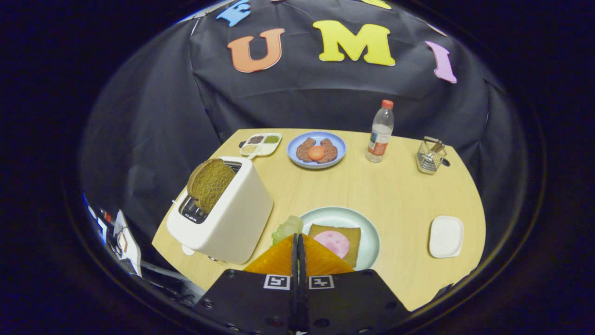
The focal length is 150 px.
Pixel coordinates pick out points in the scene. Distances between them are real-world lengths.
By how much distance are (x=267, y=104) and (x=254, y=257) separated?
78.6cm

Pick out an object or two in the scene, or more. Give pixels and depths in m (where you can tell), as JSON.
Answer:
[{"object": "pale green leafy greens", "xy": [287, 228]}, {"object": "wire holder", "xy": [430, 157]}, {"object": "water bottle", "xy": [380, 132]}, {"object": "ham-topped brown bread slice", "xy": [338, 242], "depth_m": 0.264}, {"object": "blue plate", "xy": [292, 156], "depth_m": 0.513}, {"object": "round pale plate", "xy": [369, 233], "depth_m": 0.276}]

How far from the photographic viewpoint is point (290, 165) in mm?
498

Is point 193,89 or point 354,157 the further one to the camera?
point 193,89

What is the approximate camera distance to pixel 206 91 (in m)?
0.65

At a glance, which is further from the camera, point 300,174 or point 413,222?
point 300,174

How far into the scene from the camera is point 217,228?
17.0 cm

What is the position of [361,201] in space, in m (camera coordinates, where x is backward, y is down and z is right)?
(-0.365, 0.093, 0.156)

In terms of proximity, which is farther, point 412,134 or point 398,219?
point 412,134

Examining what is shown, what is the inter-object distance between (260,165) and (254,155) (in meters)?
0.06

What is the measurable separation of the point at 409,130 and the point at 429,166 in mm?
378

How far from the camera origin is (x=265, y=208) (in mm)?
319

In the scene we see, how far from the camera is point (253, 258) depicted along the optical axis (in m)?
0.26

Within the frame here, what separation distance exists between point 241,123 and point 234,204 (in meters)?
0.79

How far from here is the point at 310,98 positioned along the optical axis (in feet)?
2.20

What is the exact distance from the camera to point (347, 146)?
0.56 meters

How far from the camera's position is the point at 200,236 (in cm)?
14.6

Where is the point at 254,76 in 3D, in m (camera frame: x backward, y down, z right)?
(-0.603, -0.562, -0.248)
